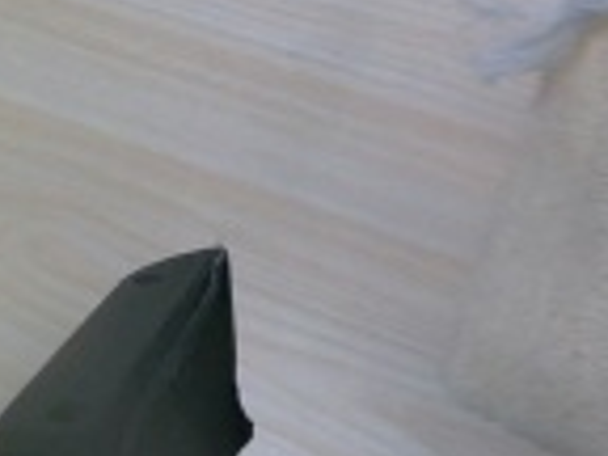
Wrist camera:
Comparing the surface at <437, 57> and the surface at <35, 23>, the more distant object is the surface at <35, 23>.
The surface at <221, 103> is at a depth of 22 cm.
distance from the surface at <221, 103> to the surface at <411, 171> is roughly 5 cm
From where the picture was taken, the surface at <301, 107> is about 21 cm away.
